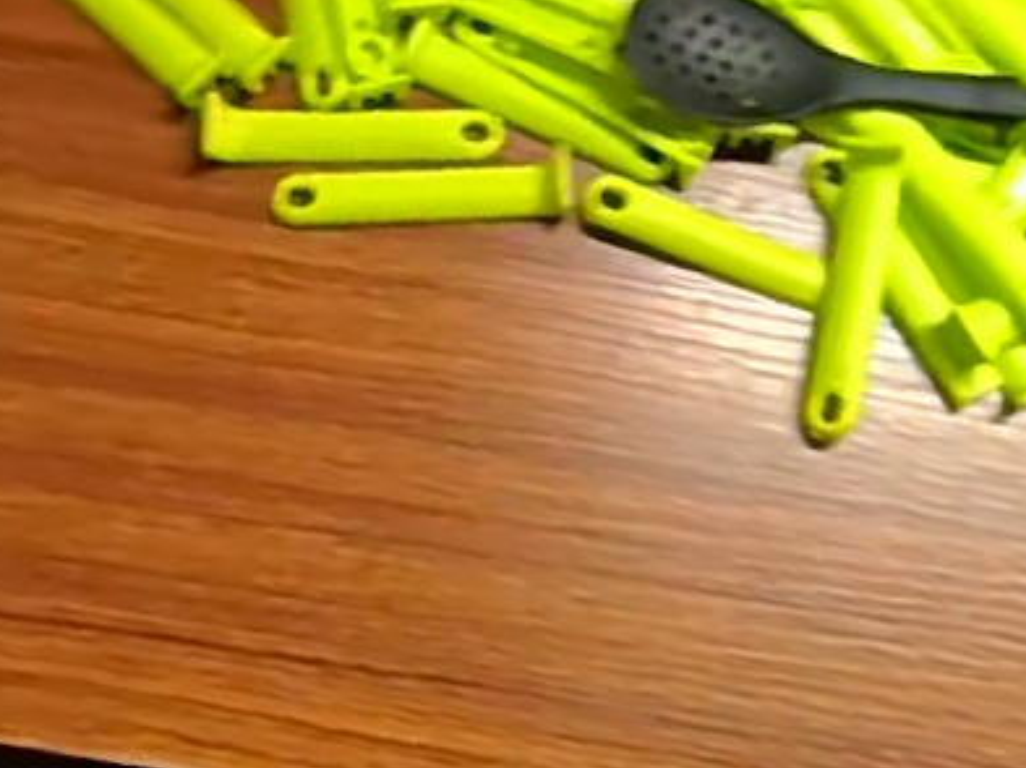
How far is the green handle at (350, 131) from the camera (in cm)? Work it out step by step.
Edge pixels: (196, 129), (505, 143)
Real size ≈ 8.0 cm
Size in pixels = √((505 - 196)² + (143 - 129)²) = 309 px
Focal length ≈ 1550 px
Depth = focal length × real size / size in pixels = 1550 × 8.0 / 309 = 40.1 cm
